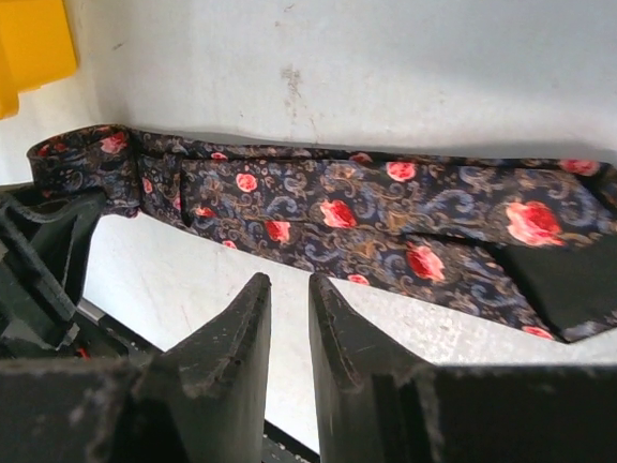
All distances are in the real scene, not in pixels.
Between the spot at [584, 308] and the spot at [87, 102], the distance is 31cm.
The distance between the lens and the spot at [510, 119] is 17cm.
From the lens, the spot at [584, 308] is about 18cm away.
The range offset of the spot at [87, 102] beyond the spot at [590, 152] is 14cm.
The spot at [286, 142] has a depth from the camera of 23cm.
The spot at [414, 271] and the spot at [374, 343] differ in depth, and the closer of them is the spot at [374, 343].
